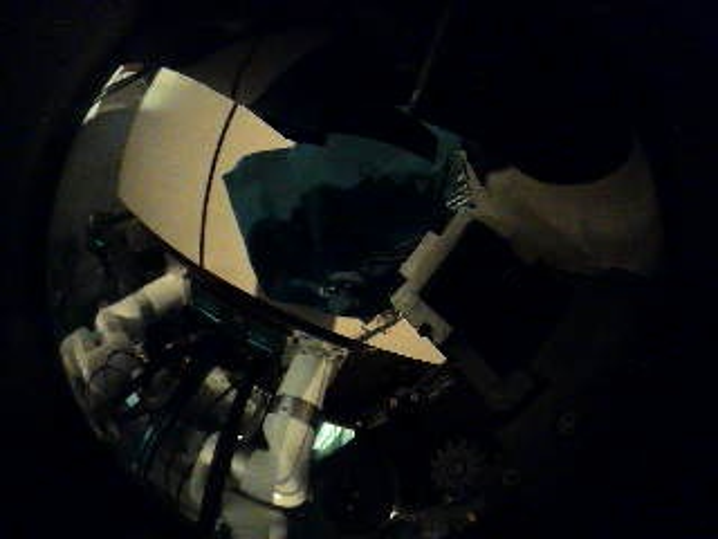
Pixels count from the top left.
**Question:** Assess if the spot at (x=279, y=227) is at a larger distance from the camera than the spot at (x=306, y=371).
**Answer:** no

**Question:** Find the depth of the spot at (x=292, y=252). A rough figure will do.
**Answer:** 9 inches

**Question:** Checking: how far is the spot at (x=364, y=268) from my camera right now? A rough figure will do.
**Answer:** 9 inches

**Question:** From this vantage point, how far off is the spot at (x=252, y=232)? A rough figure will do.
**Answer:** 9 inches

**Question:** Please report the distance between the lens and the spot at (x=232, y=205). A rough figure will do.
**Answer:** 9 inches

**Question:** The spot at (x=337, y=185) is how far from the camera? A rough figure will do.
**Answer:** 7 inches

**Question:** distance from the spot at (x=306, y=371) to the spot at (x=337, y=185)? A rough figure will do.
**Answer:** 14 inches

